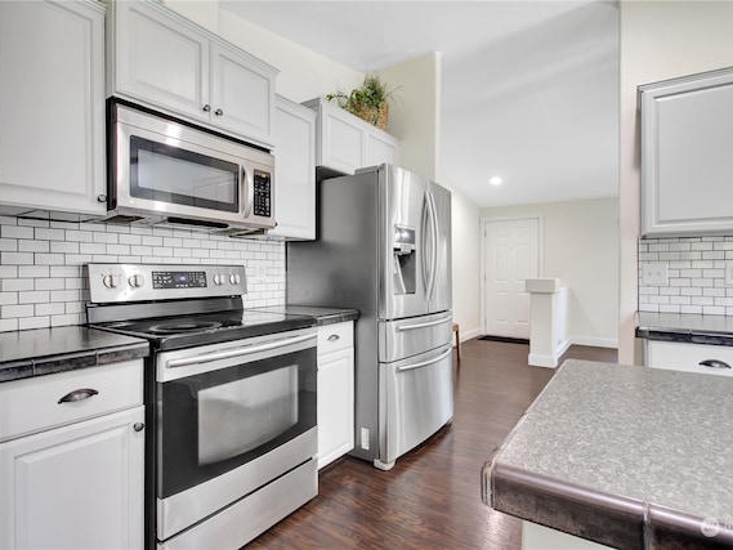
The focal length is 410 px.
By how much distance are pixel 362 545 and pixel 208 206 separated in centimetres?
161

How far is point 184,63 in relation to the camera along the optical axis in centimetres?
177

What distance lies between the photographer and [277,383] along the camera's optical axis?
1849 millimetres

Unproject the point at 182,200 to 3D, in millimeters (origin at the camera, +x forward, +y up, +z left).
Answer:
(1774, 320, 785)

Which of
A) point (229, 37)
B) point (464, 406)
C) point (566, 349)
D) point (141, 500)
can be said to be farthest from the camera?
point (566, 349)

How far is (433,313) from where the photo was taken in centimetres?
274

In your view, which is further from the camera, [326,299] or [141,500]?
[326,299]

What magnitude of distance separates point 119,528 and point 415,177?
7.10 feet

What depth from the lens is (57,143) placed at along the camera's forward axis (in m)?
1.46

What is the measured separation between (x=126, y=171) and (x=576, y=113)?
4218mm

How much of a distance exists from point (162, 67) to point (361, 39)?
1723mm

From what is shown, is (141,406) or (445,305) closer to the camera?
(141,406)

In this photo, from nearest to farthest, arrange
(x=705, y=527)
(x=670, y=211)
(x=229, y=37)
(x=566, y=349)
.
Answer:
(x=705, y=527), (x=670, y=211), (x=229, y=37), (x=566, y=349)

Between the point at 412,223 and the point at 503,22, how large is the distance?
1619mm

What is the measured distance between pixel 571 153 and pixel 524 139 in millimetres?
680

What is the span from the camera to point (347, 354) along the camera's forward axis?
7.85 ft

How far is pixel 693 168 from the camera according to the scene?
1979 mm

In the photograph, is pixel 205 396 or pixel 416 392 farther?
pixel 416 392

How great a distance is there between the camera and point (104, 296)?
178 cm

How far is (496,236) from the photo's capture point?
700cm

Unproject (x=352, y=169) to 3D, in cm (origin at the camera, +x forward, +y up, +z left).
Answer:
(276, 72, 9)

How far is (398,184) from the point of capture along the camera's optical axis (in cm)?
240

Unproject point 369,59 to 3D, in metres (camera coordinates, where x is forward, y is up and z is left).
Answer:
(3.24, 1.72, -0.03)
